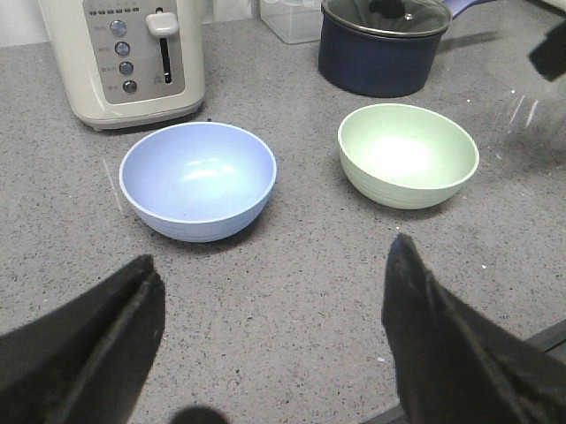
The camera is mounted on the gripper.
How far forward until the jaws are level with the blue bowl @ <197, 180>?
approx. 12.2 in

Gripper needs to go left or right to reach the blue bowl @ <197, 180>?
left

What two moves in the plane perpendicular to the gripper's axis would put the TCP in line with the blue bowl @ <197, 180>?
3.1 in left and 2.6 in down

